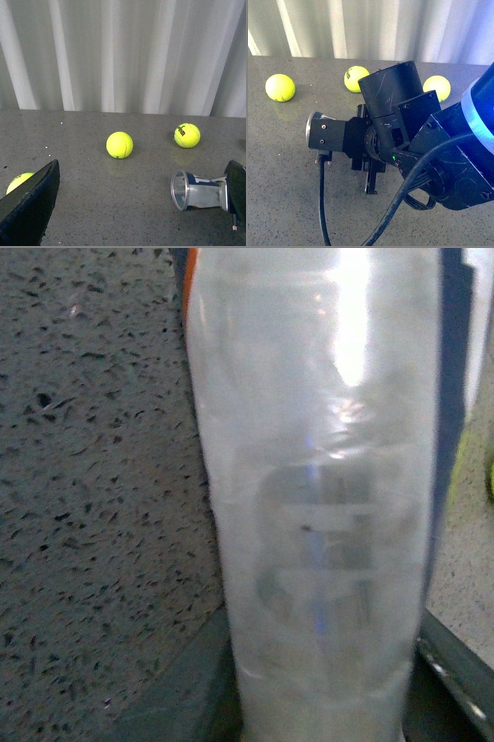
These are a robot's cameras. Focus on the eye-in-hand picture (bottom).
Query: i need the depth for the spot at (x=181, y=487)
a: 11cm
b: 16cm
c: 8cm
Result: a: 11cm
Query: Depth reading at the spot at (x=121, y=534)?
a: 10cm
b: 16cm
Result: a: 10cm
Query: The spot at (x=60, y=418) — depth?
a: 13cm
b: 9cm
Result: b: 9cm
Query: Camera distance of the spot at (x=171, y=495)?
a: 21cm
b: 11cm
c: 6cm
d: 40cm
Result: b: 11cm
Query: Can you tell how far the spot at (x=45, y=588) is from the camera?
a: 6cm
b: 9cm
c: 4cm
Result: b: 9cm
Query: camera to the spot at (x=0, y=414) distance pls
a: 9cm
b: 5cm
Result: a: 9cm
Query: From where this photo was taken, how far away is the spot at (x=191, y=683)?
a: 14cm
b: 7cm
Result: b: 7cm
